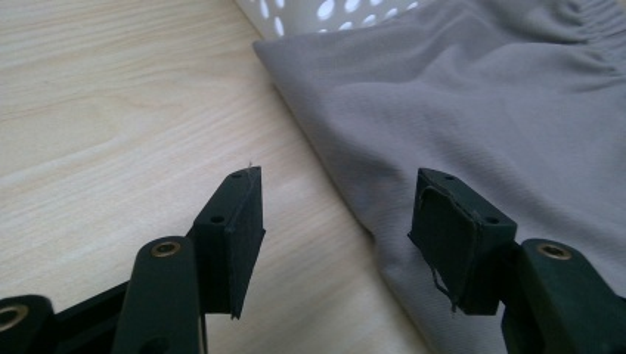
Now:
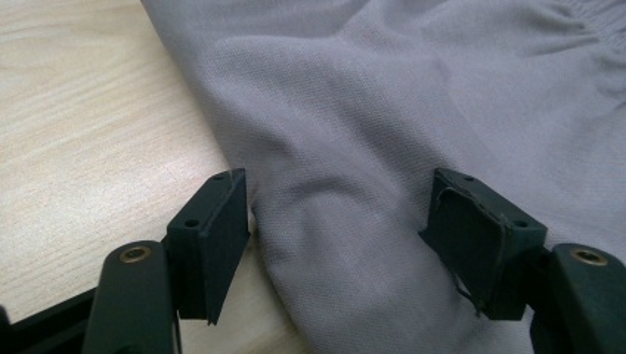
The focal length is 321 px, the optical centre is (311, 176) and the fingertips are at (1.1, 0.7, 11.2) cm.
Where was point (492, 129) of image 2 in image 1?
[548, 154]
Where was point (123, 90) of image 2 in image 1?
[238, 123]
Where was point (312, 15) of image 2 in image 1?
[395, 63]
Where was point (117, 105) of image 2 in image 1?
[236, 136]
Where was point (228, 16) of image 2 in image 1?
[334, 66]
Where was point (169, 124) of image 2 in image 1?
[280, 152]
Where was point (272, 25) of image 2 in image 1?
[367, 73]
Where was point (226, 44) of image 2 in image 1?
[342, 89]
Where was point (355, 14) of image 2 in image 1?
[431, 62]
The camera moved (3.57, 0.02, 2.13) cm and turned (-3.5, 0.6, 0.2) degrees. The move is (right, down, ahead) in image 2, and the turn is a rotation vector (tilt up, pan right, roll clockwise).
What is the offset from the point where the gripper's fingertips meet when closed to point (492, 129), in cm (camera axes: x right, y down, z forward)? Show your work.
In image 1: (548, 154)
Lens distortion: small
Corrected for the turn = (548, 154) rotated by (3.5, -0.6, -0.2) degrees = (544, 134)
Shift in x = 544 - 492 = 52 px
Pixels from centre = 544 - 311 = 233 px
Depth = (focal length × move right - pixels from centre × move ahead) / shift = (321 × 3.57 - 233 × 2.13) / 52 = (1145.97 - 496.29) / 52 = 649.68 / 52 = 12.5 cm
Right of the camera = (x - centre x) × depth / focal length = (492 - 311) × 12.5 / 321 = 7.0 cm
Down from the camera = (y - centre y) × depth / focal length = (129 - 176) × 12.5 / 321 = -1.8 cm
From the fingertips = (right, down, depth) - fingertips = (7.0, -1.8, 12.5) - (1.1, 0.7, 11.2) = (5.9, -2.5, 1.3) cm
Between the fingers? no
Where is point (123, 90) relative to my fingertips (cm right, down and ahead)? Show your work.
In image 1: (238, 123)
Lens distortion: small
Corrected for the turn = (238, 123) rotated by (3.5, -0.6, -0.2) degrees = (233, 103)
Shift in x = 233 - 123 = 110 px
Pixels from centre = 233 - 311 = -78 px
Depth = (focal length × move right - pixels from centre × move ahead) / shift = (321 × 3.57 - (-78) × 2.13) / 110 = (1145.97 - (-166.14)) / 110 = 1312.11 / 110 = 11.9 cm
Right of the camera = (x - centre x) × depth / focal length = (123 - 311) × 11.9 / 321 = -7.0 cm
Down from the camera = (y - centre y) × depth / focal length = (90 - 176) × 11.9 / 321 = -3.2 cm
From the fingertips = (right, down, depth) - fingertips = (-7.0, -3.2, 11.9) - (1.1, 0.7, 11.2) = (-8.1, -3.9, 0.7) cm
Between the fingers? no
